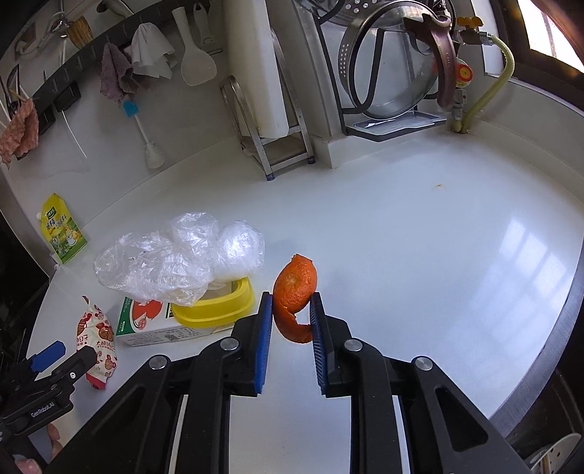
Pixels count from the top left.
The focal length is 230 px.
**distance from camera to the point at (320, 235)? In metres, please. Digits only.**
0.225

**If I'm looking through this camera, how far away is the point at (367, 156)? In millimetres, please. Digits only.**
326

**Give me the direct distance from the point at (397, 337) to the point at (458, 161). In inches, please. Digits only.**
11.4

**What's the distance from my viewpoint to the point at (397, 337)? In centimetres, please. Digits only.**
13.2

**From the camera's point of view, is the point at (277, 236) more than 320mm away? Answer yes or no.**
No.

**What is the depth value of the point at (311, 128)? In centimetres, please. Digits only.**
32.5

